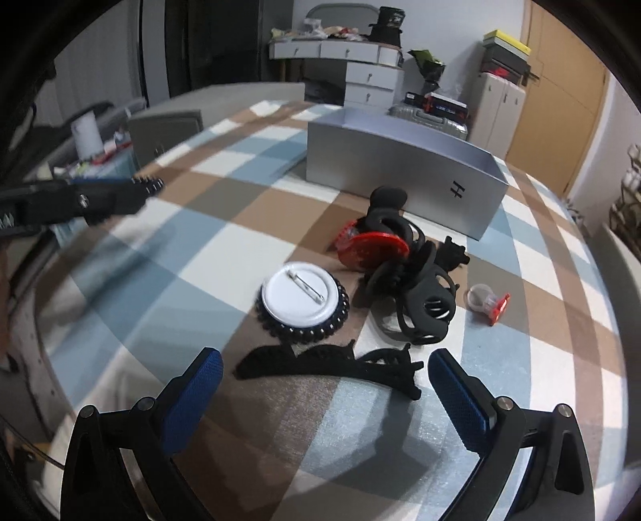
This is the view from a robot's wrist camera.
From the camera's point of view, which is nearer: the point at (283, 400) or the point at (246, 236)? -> the point at (283, 400)
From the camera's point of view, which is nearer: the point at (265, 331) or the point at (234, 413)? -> the point at (234, 413)
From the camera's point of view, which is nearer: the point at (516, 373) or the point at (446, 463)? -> the point at (446, 463)
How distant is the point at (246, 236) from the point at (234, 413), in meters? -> 0.124 m
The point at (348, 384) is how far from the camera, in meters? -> 0.116 m
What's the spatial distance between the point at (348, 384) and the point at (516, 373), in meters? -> 0.115 m
